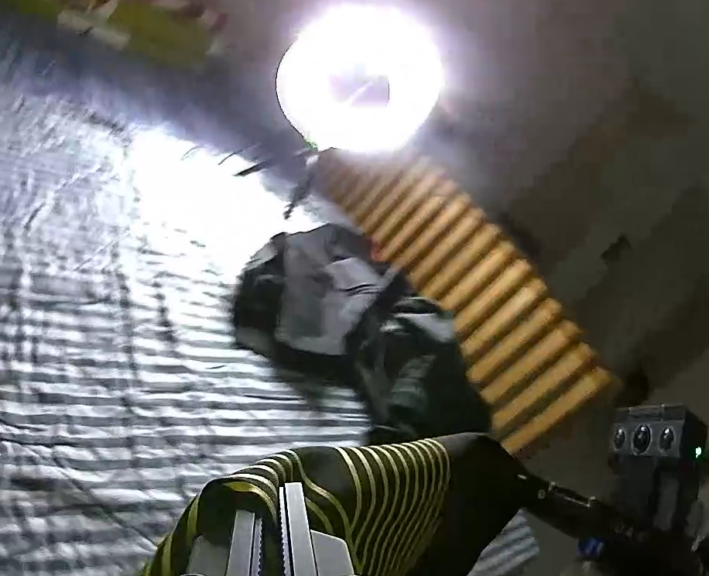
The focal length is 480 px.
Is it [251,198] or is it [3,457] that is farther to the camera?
[251,198]

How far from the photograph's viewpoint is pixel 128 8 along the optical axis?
118.5cm

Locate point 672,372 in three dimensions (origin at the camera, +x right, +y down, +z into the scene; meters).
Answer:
(3.057, 0.628, 3.754)

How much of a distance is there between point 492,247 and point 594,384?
37.5 cm

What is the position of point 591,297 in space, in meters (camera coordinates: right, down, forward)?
(2.259, 0.011, 4.139)

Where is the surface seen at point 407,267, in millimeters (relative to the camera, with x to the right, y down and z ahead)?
(132, -52, 1182)

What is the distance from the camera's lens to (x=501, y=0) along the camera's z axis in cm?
177.6

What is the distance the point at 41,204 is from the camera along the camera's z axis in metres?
0.53

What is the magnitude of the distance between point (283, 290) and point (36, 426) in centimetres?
39.9

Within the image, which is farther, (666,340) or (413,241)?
(666,340)

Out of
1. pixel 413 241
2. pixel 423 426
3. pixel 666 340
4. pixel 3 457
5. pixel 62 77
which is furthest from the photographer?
pixel 666 340

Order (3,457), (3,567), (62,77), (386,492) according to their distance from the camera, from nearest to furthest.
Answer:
(386,492)
(3,567)
(3,457)
(62,77)

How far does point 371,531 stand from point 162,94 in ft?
4.15

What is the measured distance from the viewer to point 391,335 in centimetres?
73.0

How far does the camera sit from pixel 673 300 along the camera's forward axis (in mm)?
3631

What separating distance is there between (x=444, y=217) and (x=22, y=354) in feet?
3.17

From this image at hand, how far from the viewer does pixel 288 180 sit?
1.18 m

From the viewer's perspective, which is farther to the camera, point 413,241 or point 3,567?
point 413,241

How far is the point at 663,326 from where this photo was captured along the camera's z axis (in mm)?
3850

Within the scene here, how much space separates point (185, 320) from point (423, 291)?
0.68 metres

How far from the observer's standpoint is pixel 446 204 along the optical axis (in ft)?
3.76

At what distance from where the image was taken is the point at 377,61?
915 mm

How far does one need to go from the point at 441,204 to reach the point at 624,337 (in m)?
3.60
